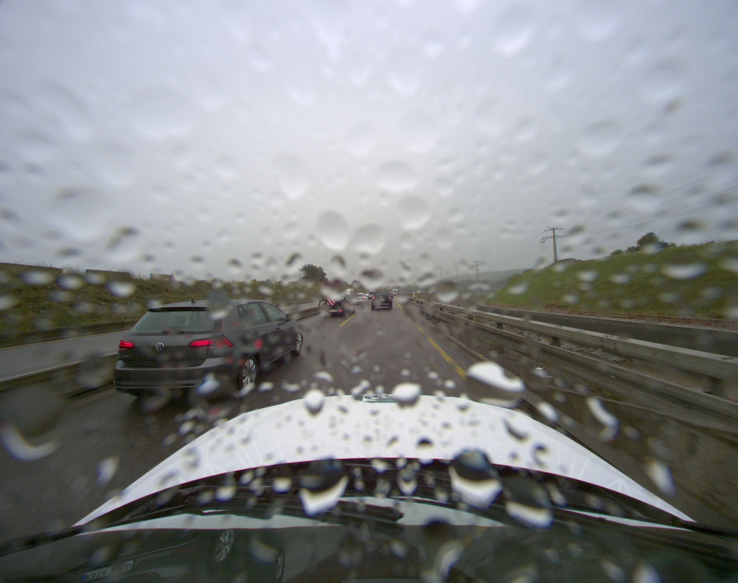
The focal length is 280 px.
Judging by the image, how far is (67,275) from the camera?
18623 millimetres

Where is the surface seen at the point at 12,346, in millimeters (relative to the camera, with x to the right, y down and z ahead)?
(-11865, 1836, 9048)

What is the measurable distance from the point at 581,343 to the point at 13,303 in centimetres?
2392

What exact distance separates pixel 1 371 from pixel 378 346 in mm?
8199

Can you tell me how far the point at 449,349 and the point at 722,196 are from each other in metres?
5.83

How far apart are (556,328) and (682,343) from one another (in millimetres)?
2319

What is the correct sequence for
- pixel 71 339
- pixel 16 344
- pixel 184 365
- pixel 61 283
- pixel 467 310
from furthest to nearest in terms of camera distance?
pixel 61 283, pixel 71 339, pixel 16 344, pixel 467 310, pixel 184 365

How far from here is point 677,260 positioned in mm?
1921

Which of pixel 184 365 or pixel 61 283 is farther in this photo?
pixel 61 283

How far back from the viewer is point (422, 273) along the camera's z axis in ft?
66.2

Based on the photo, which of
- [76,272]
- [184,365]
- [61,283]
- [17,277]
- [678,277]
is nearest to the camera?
[678,277]

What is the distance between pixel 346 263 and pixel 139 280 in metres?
22.1

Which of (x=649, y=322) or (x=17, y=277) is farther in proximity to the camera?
(x=17, y=277)

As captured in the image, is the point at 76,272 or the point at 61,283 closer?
the point at 61,283

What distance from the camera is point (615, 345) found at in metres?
2.98

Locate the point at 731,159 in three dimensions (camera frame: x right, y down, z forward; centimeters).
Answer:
(232, -84, 179)

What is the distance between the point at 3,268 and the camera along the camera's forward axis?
1551cm

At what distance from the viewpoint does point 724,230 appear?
1802mm

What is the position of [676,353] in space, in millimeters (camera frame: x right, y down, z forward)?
(2157, 447, 1974)

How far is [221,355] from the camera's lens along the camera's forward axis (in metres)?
3.46

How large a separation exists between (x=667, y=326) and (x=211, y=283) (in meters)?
43.4

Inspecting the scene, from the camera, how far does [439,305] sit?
12306mm

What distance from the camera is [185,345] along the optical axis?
328 centimetres
